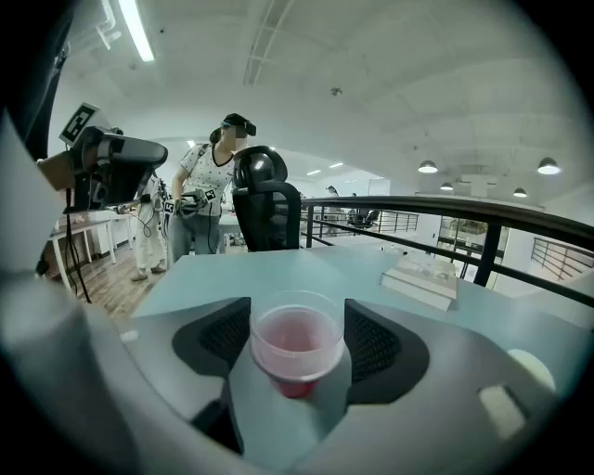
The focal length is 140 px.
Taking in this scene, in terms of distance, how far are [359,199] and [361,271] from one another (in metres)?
0.628

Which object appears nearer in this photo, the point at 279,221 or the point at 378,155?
the point at 279,221

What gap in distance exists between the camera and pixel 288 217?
0.505m

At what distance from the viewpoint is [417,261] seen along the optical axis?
36.4 cm

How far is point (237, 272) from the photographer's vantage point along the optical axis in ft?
1.167

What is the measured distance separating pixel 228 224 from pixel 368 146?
4.406 m

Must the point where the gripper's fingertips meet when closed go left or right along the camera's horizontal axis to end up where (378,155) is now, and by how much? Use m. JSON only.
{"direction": "right", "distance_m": 2.534}

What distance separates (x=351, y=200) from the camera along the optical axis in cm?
93.7

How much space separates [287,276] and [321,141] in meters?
3.594

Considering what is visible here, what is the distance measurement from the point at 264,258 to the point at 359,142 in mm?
4339

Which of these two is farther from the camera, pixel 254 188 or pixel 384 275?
pixel 254 188

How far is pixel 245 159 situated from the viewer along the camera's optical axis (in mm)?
510

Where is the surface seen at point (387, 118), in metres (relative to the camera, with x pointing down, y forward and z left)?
(-3.120, 2.754, -2.401)

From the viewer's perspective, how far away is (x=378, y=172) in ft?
13.196

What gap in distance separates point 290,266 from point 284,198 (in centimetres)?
24.9

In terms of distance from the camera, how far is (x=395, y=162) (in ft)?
13.418

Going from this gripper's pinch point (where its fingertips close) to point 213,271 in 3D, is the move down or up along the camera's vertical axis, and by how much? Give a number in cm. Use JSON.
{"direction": "down", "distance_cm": 4.9}

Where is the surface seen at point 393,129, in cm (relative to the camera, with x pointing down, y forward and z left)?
(-308.9, 308.8, -282.1)

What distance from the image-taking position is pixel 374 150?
3633mm

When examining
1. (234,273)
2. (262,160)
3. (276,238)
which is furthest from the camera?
(276,238)

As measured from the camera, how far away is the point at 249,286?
0.300m

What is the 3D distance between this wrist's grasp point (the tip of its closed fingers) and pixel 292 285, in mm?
217

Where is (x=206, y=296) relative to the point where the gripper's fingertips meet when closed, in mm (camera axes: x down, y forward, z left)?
(73, 136, 179)

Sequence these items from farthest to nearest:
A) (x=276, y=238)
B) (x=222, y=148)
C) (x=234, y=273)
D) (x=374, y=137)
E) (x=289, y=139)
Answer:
(x=374, y=137)
(x=289, y=139)
(x=222, y=148)
(x=276, y=238)
(x=234, y=273)

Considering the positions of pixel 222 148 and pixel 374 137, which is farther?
pixel 374 137

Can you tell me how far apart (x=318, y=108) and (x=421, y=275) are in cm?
382.2

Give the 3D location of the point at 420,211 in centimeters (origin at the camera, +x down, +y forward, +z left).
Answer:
(-11.4, 55.7, -60.3)
